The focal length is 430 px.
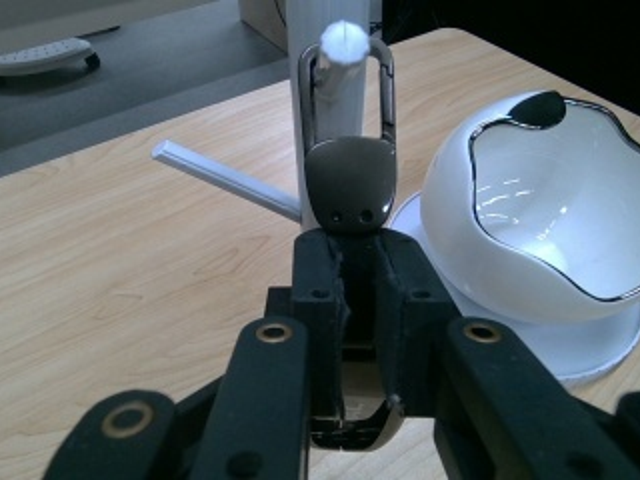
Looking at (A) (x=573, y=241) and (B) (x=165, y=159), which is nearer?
(B) (x=165, y=159)

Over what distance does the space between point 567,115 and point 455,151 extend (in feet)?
0.27

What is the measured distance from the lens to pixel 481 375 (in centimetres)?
6.4

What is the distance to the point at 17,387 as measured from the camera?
0.24 meters

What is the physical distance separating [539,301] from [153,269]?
0.24 m

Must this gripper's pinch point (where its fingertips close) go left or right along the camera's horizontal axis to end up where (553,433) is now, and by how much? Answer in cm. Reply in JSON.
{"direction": "right", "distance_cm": 2.1}

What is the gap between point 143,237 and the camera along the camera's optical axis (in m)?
0.32

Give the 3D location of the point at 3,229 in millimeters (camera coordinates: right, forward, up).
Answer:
(-244, 323, 8)

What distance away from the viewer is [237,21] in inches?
72.27

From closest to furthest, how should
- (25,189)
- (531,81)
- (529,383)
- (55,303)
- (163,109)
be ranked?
(529,383) → (55,303) → (25,189) → (531,81) → (163,109)

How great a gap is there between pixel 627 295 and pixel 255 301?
0.20 m

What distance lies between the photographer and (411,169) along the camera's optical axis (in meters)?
0.38

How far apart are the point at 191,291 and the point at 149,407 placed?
0.24 meters

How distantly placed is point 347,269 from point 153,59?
177.6 cm

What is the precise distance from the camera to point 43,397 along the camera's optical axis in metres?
0.24

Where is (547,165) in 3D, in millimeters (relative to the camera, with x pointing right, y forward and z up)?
(145, 280, 48)

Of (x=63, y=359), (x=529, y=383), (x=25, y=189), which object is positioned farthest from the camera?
(x=25, y=189)

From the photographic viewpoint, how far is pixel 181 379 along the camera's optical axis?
24.9cm

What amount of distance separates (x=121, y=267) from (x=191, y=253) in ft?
0.16

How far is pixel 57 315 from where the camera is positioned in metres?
0.28

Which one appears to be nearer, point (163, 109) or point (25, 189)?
point (25, 189)

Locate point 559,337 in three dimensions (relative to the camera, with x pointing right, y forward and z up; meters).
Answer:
(0.141, 0.260, -0.058)

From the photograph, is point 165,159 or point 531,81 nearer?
point 165,159

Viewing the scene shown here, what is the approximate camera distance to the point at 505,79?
1.568 ft

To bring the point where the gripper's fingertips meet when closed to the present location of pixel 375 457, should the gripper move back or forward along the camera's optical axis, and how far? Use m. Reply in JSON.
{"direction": "forward", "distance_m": 0.113}

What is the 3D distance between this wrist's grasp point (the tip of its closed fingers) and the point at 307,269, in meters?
0.02

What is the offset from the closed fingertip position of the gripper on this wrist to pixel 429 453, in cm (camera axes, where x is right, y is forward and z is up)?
(5.0, 11.5, -10.5)
